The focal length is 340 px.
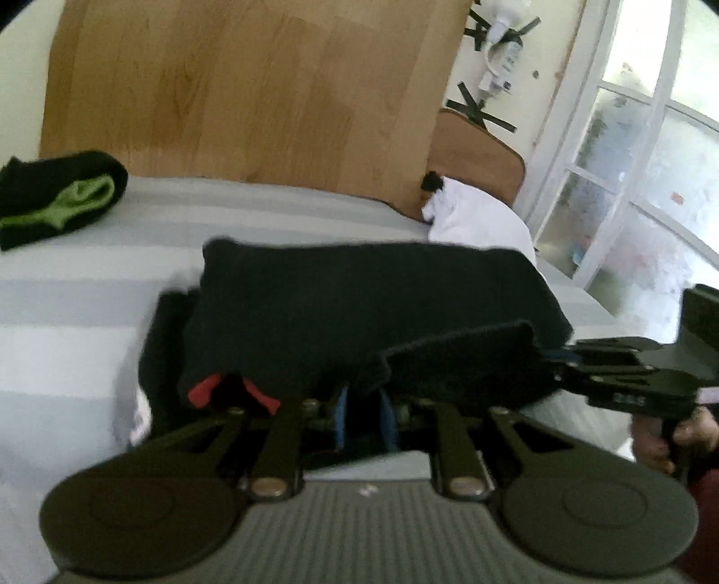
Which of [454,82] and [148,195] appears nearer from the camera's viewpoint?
[148,195]

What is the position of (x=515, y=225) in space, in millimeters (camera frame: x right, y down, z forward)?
(269, -141, 569)

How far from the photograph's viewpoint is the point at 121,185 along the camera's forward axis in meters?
0.277

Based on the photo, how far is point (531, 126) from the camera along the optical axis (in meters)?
0.686

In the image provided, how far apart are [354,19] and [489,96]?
0.340 meters

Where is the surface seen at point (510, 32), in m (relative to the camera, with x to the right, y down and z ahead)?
(0.304, -0.581, 0.496)

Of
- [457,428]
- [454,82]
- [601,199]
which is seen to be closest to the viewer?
[457,428]

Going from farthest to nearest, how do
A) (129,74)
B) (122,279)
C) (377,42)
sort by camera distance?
(377,42)
(129,74)
(122,279)

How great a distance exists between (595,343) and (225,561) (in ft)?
1.036

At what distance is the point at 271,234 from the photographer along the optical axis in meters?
0.384

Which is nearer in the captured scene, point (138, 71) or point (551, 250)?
point (138, 71)

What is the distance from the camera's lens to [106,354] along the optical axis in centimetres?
17.1

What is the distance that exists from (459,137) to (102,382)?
2.345 ft

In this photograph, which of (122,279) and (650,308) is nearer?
(122,279)

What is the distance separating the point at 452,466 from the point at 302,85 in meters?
0.586

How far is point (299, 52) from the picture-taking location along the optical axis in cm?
43.2

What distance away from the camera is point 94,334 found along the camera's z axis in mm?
179

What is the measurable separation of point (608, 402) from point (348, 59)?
60.5 centimetres

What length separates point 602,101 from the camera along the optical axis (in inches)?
24.25

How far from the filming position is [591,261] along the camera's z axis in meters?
0.735

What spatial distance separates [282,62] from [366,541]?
0.598m

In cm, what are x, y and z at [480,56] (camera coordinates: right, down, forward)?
(23.4, -51.7, 53.8)

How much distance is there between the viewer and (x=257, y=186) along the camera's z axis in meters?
0.514
